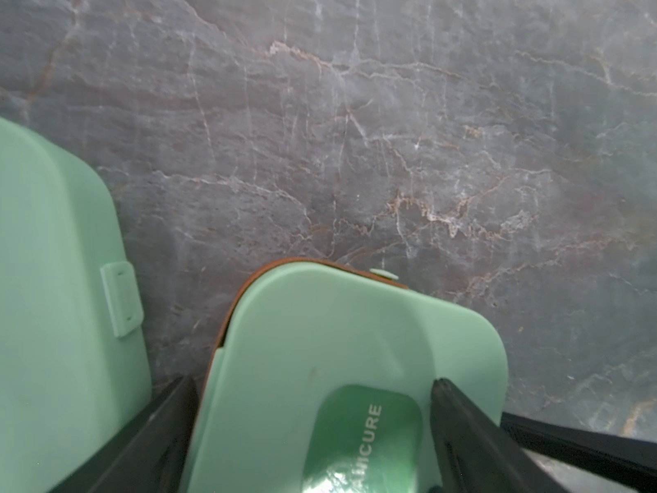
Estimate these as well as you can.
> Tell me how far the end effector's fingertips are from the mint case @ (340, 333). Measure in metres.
0.025 m in a straight line.
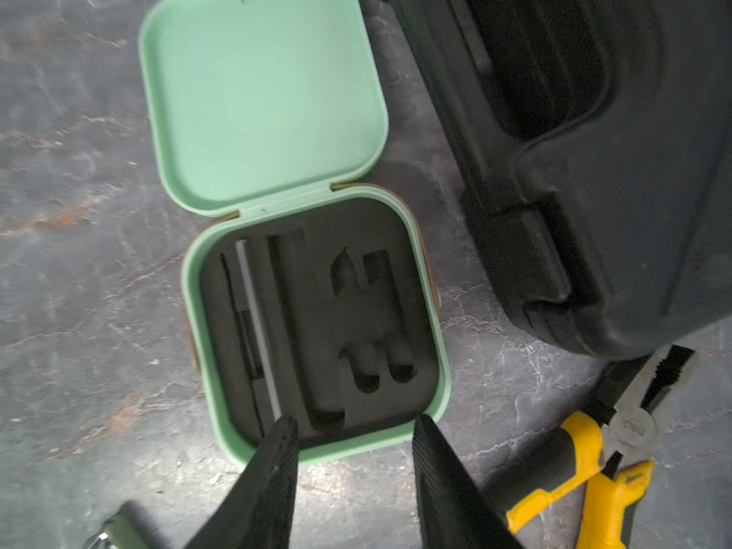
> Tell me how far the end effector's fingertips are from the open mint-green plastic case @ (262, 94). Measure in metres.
0.146 m in a straight line.
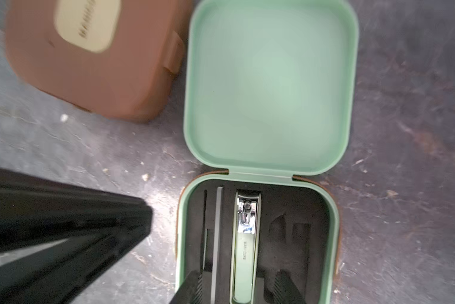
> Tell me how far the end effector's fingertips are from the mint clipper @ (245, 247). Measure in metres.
0.054 m in a straight line.
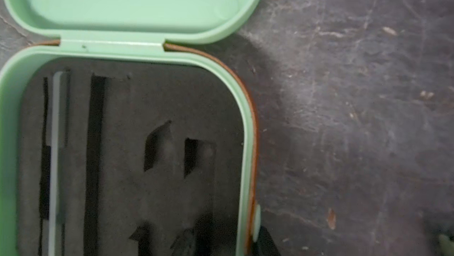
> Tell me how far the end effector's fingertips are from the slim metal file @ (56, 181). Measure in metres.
0.075 m in a straight line.
